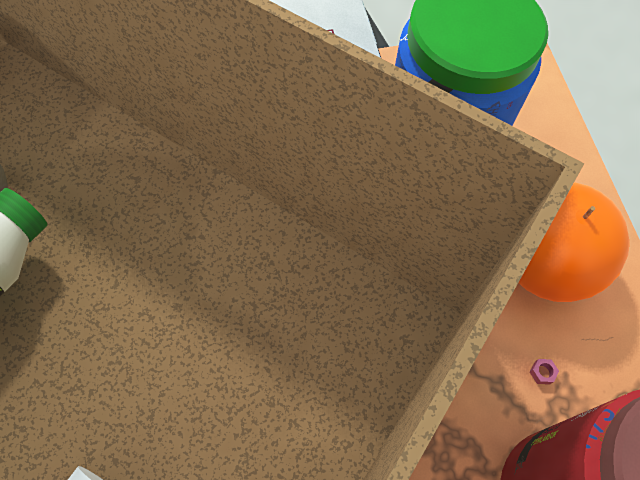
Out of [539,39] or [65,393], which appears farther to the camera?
[65,393]

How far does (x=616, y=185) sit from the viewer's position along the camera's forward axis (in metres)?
1.23

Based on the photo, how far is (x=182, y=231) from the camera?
394 millimetres

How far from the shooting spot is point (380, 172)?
299 mm

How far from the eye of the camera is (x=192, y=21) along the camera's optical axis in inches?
11.34

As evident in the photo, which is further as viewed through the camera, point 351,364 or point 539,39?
point 351,364

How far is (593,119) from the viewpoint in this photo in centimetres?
129.8

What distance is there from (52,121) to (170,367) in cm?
19.1

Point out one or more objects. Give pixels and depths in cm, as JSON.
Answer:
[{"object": "nut", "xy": [550, 368], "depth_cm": 36.2}]

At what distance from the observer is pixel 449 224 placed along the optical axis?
0.30 m

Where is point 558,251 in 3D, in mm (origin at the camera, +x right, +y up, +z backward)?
(126, -6, -334)

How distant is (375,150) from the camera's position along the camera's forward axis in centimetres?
28.6

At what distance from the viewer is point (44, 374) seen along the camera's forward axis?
0.35 meters

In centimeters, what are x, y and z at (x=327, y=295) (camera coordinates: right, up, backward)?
(0.4, -3.3, -37.8)

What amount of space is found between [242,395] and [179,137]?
169 millimetres

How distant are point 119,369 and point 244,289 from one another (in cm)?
8.3

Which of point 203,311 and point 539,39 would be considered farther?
point 203,311

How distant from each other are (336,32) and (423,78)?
99 millimetres
